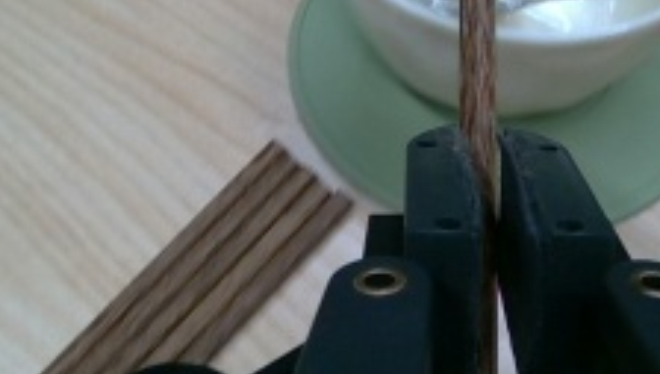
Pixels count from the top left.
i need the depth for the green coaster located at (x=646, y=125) 21.0 centimeters.
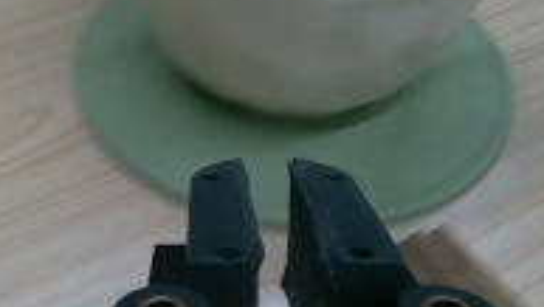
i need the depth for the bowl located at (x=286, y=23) 14.7 centimeters.
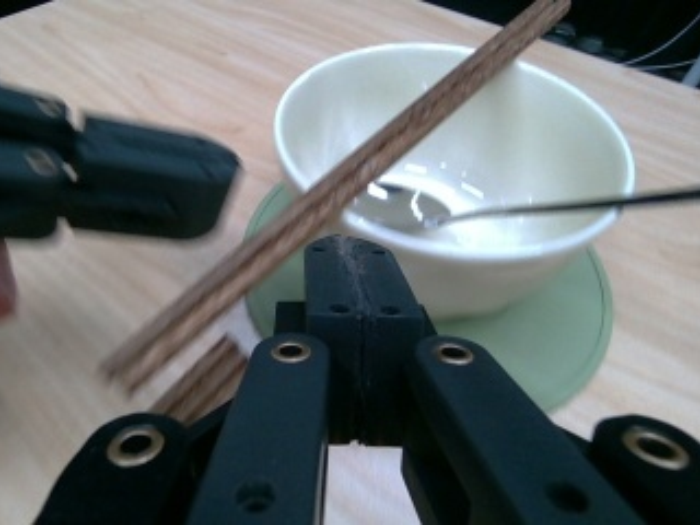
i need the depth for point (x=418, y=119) 15.7 centimeters.
